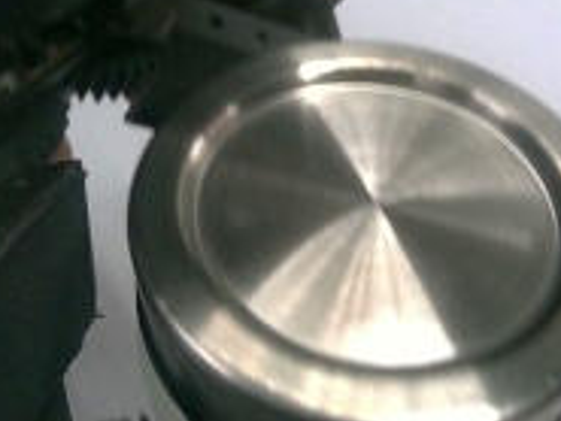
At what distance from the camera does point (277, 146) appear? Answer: The range from the camera to point (277, 146) is 4 inches.
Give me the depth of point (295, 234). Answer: In camera coordinates, point (295, 234) has a depth of 3 inches.
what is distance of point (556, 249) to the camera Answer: Relative to the camera, point (556, 249) sits at a depth of 3 inches.
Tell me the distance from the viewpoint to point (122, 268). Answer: The camera is separated from point (122, 268) by 11 inches.
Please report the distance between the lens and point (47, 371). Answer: The range from the camera to point (47, 371) is 3 inches.
